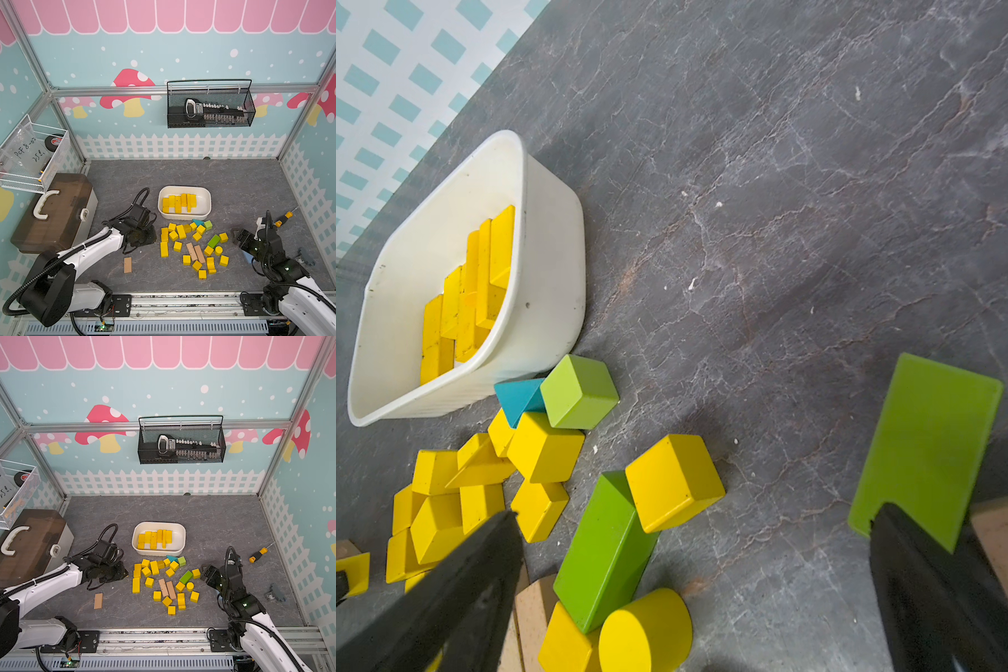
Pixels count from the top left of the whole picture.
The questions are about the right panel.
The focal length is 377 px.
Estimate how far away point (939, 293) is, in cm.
15.1
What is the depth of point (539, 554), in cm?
24.3
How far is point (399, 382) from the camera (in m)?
0.350
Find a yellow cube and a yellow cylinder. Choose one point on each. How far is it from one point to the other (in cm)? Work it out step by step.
Yellow cube: pixel (673, 480), depth ≈ 16.5 cm
Yellow cylinder: pixel (648, 631), depth ≈ 15.8 cm
Difference in the image plane ≈ 5.8 cm
Depth difference = 16.5 - 15.8 = 0.7 cm
Total distance = √(difference in the image plane² + depth difference²) = √(5.8² + 0.7²) = 5.8 cm
